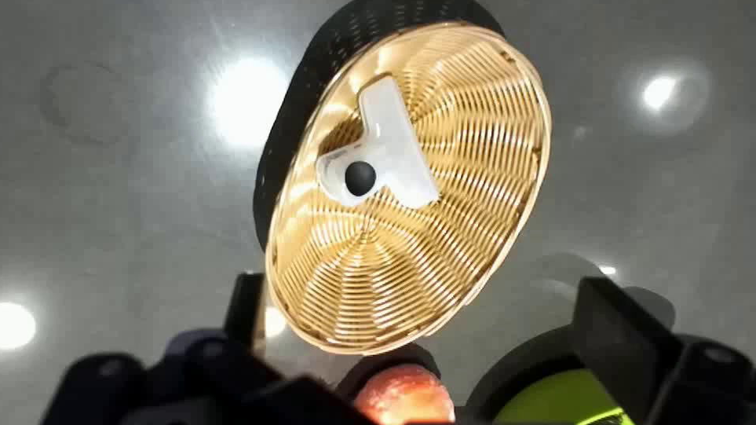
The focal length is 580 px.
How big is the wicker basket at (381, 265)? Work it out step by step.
True span ≈ 23.1 cm
Opposite edges: (339, 353), (479, 27)
Span in the image = sqrt((479 - 339)^2 + (353 - 27)^2) = 355 px
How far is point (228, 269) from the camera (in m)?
0.423
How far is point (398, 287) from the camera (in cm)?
43.4
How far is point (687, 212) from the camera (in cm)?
47.2
